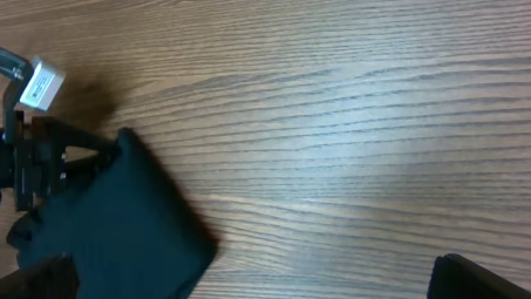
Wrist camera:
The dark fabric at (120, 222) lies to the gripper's left.
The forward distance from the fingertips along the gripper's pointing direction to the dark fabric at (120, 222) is 24.8cm.
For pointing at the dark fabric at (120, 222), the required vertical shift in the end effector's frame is down.
